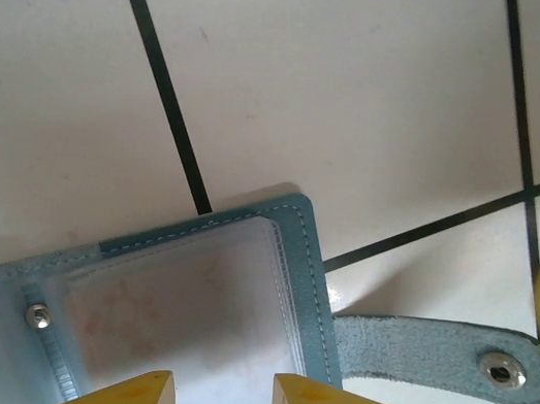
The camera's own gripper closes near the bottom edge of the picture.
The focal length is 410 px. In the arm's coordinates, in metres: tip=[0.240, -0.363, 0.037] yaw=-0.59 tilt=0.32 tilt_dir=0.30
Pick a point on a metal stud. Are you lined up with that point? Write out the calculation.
Metal stud: pixel (503, 370)
Going straight down, the gripper lands at: (207, 349)
Gap right in the image ~ 0.074 m
Gap up in the image ~ -0.001 m
Image right, in the arm's axes = (cos(yaw), sin(yaw)) = (cos(-0.59), sin(-0.59)) = (0.831, -0.556)
Image up, in the arm's axes = (-sin(yaw), cos(yaw)) = (0.556, 0.831)
Move = gap right * image right + gap up * image up = 0.074 * (0.831, -0.556) + (-0.001) * (0.556, 0.831) = (0.061, -0.042) m
Goal = tip + move = (0.240, -0.363) + (0.061, -0.042) = (0.301, -0.405) m
Length of the move = sqrt(0.061**2 + (-0.042)**2) = 0.074 m
Lined up (within 0.02 m)? 0.074 >= 0.02, so no
